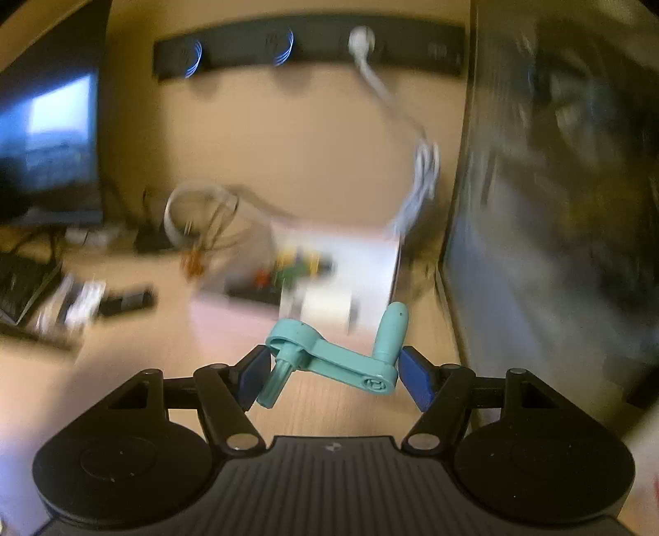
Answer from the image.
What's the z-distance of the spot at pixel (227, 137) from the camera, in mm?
The depth is 425 millimeters.
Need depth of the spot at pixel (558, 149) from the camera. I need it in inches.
5.4 inches.
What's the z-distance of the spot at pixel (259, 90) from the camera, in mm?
The camera is 379 millimeters from the spot at pixel (259, 90).
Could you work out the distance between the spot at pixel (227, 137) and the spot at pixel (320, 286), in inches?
Roughly 10.9 inches.
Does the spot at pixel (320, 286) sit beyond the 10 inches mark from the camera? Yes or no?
yes
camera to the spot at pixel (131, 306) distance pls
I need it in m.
0.340 meters or so.
